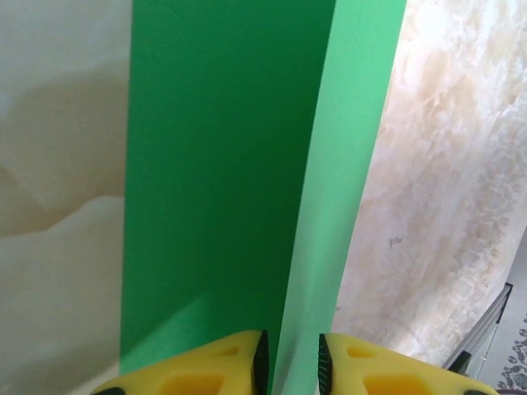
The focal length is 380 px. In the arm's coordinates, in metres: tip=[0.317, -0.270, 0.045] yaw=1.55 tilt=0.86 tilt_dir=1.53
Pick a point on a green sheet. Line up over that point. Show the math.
Green sheet: at (231, 49)
Where the gripper would land: (237, 311)
Offset right in the picture ~ 0.007 m
Offset up in the picture ~ 0.067 m
Picture right, in the arm's axes = (cos(yaw), sin(yaw)) = (cos(1.55), sin(1.55)) = (0.021, 1.000)
Picture up, in the arm's axes = (-sin(yaw), cos(yaw)) = (-1.000, 0.021)
Move = offset right * picture right + offset up * picture up = 0.007 * (0.021, 1.000) + 0.067 * (-1.000, 0.021) = (-0.067, 0.008) m
Target = tip + move = (0.317, -0.270) + (-0.067, 0.008) = (0.250, -0.262) m
Distance to move = sqrt((-0.067)**2 + 0.008**2) = 0.067 m
Lined up to begin with (within 0.02 m)? 0.067 >= 0.02, so no
